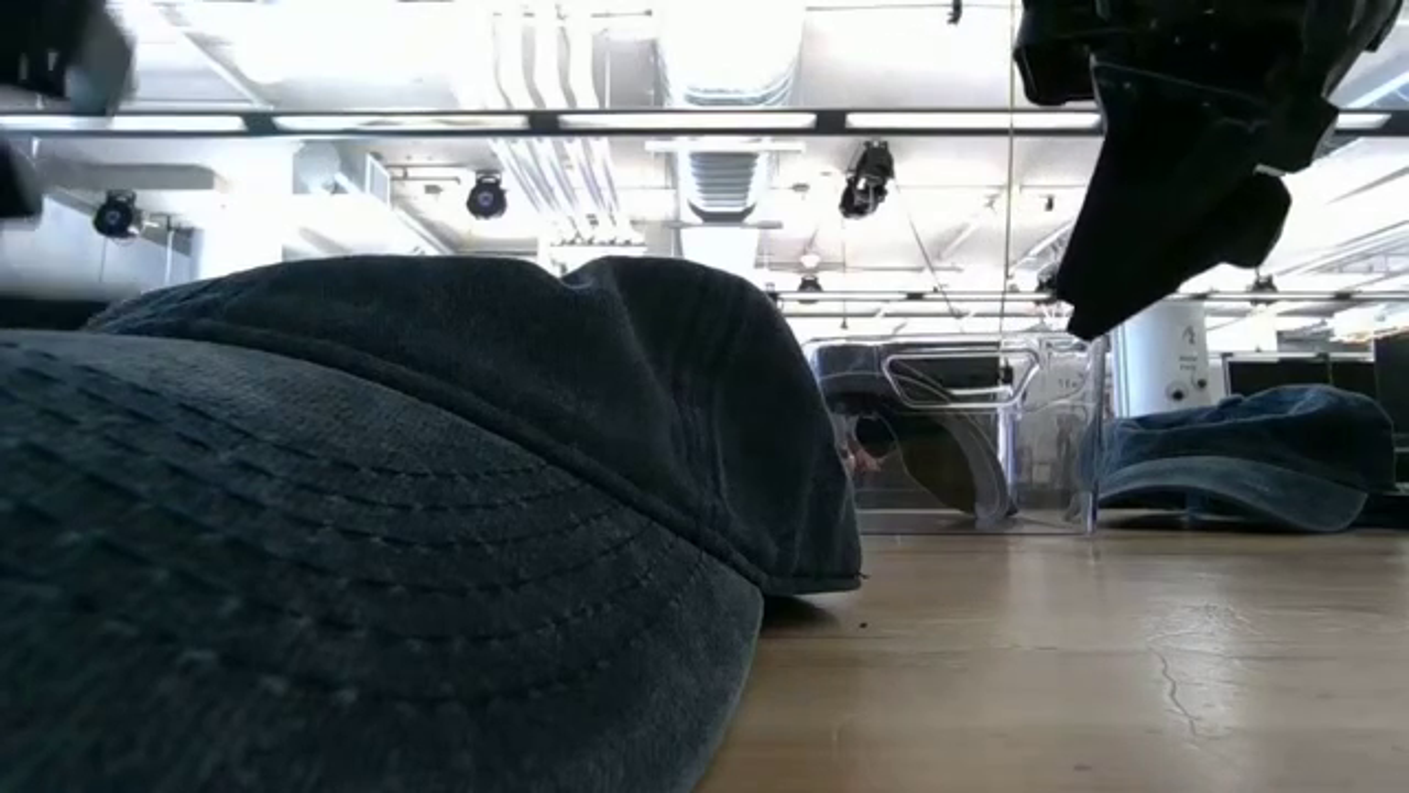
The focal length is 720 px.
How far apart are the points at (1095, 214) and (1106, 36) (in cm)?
8.3
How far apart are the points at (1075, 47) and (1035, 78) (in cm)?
2.5
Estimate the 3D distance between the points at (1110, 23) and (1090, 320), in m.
0.109
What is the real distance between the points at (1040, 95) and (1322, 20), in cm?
14.0
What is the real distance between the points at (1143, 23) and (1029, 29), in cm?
4.1
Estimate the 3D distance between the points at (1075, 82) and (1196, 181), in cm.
10.2
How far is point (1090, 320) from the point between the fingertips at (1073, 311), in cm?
2.0
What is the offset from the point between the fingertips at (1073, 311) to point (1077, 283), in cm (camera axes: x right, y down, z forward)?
-0.9, -0.7, -2.1
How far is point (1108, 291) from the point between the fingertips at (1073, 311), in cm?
2.7
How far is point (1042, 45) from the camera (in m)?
0.287
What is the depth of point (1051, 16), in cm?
27.6
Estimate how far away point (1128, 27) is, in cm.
26.5
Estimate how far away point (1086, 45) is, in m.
0.280
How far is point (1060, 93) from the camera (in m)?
0.314
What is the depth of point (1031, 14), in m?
0.281
